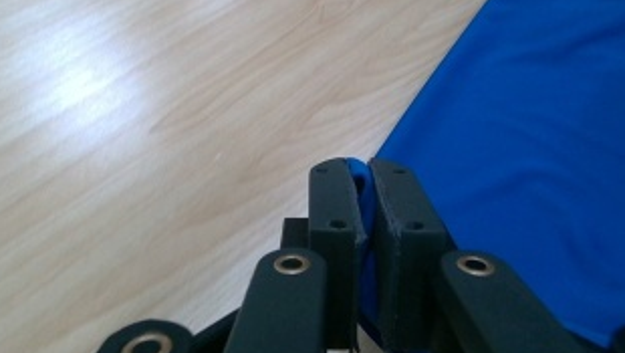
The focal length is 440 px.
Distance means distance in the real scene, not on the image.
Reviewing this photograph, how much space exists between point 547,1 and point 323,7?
14.2 centimetres

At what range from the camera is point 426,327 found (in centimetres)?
7.9

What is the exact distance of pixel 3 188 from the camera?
0.194 metres

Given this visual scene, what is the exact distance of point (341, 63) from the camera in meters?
0.244

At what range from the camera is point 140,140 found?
211mm

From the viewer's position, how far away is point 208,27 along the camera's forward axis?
0.267 m

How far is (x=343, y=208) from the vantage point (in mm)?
84

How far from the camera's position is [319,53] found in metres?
0.249

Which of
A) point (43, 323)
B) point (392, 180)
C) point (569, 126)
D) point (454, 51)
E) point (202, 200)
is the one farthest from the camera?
point (454, 51)

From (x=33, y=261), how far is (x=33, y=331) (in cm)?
2.9

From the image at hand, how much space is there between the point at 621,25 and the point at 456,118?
133 millimetres

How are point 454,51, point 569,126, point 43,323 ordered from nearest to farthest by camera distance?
point 43,323
point 569,126
point 454,51

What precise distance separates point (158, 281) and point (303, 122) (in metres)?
0.099

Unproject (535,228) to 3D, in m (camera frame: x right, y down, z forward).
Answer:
(0.092, 0.022, 0.178)

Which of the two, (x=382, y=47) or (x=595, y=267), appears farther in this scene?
(x=382, y=47)

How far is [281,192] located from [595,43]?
20.4cm

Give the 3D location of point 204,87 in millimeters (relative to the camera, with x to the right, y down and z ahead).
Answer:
(-57, -47, 233)

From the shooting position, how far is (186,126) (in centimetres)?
21.6

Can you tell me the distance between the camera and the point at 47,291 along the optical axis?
16.5 centimetres

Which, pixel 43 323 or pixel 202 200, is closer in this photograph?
pixel 43 323

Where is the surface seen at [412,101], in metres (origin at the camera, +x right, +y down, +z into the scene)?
(0.052, -0.039, 0.225)

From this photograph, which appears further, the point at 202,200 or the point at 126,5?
the point at 126,5

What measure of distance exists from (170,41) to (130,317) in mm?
164
